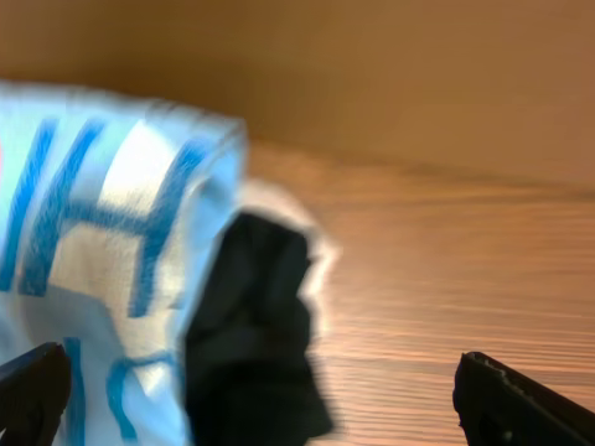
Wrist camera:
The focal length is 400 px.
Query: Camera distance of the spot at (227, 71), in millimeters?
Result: 278 mm
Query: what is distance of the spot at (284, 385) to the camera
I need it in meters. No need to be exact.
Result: 0.18 m
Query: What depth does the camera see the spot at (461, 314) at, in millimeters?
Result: 336 mm
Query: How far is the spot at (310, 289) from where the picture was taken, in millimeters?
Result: 314 mm
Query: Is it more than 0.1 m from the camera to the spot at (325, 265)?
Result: Yes
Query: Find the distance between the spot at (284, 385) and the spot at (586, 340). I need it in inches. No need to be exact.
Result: 12 in
